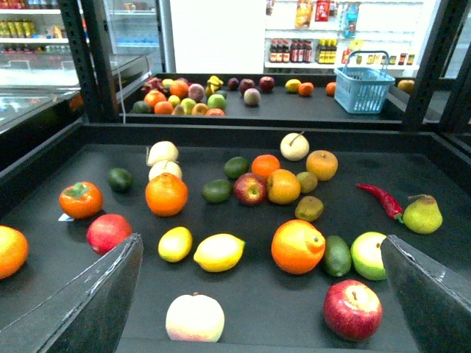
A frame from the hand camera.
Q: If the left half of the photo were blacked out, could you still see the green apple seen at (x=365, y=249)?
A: Yes.
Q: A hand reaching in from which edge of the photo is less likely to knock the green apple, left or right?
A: Left.
